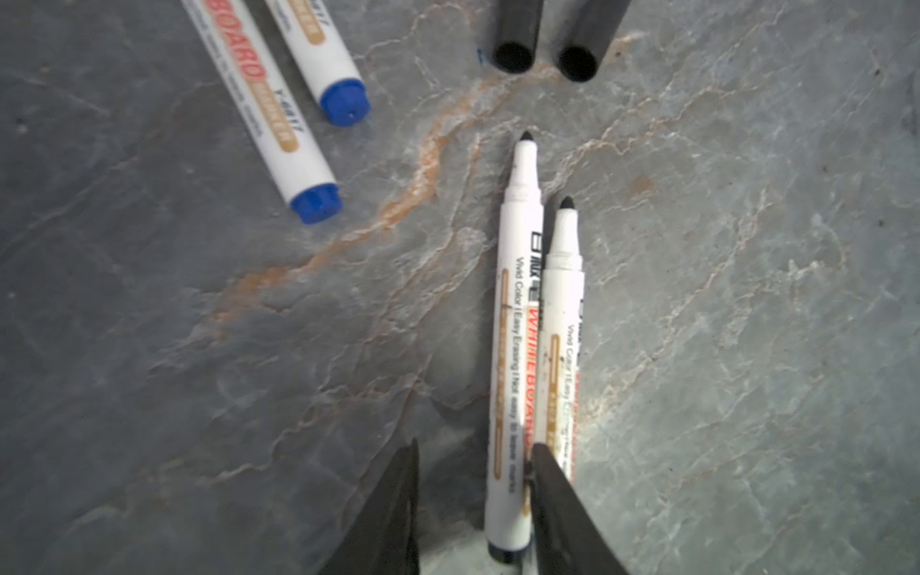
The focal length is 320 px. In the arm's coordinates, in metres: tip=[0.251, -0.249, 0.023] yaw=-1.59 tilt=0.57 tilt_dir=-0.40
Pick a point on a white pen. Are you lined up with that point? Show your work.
White pen: at (563, 276)
Going straight down, the gripper lands at: (455, 452)
Gap right in the image ≈ 0.033 m
Gap up in the image ≈ 0.054 m
Image right, in the arm's axes = (cos(yaw), sin(yaw)) = (cos(-1.59), sin(-1.59)) = (-0.019, -1.000)
Image up, in the arm's axes = (-sin(yaw), cos(yaw)) = (1.000, -0.019)
Move = gap right × image right + gap up × image up = 0.033 × (-0.019, -1.000) + 0.054 × (1.000, -0.019) = (0.053, -0.034) m
Target = tip + move = (0.251, -0.249) + (0.053, -0.034) = (0.304, -0.283) m
Length of the move = √(0.053² + (-0.034)²) = 0.063 m
Lined up (within 0.02 m)? 0.063 ≥ 0.02, so no
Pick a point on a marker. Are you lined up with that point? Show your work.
Marker: at (515, 330)
Going straight down, the gripper lands at: (455, 452)
Gap right in the image ≈ 0.017 m
Gap up in the image ≈ 0.038 m
Image right, in the arm's axes = (cos(yaw), sin(yaw)) = (cos(-1.59), sin(-1.59)) = (-0.019, -1.000)
Image up, in the arm's axes = (-sin(yaw), cos(yaw)) = (1.000, -0.019)
Move = gap right × image right + gap up × image up = 0.017 × (-0.019, -1.000) + 0.038 × (1.000, -0.019) = (0.038, -0.018) m
Target = tip + move = (0.251, -0.249) + (0.038, -0.018) = (0.289, -0.267) m
Length of the move = √(0.038² + (-0.018)²) = 0.042 m
Lined up (within 0.02 m)? 0.042 ≥ 0.02, so no
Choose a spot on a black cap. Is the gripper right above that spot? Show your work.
Black cap: at (580, 68)
Going straight down, the gripper lands at: (455, 452)
Gap right in the image ≈ 0.046 m
Gap up in the image ≈ 0.125 m
Image right, in the arm's axes = (cos(yaw), sin(yaw)) = (cos(-1.59), sin(-1.59)) = (-0.019, -1.000)
Image up, in the arm's axes = (-sin(yaw), cos(yaw)) = (1.000, -0.019)
Move = gap right × image right + gap up × image up = 0.046 × (-0.019, -1.000) + 0.125 × (1.000, -0.019) = (0.124, -0.048) m
Target = tip + move = (0.251, -0.249) + (0.124, -0.048) = (0.375, -0.297) m
Length of the move = √(0.124² + (-0.048)²) = 0.133 m
Lined up (within 0.02 m)? 0.133 ≥ 0.02, so no
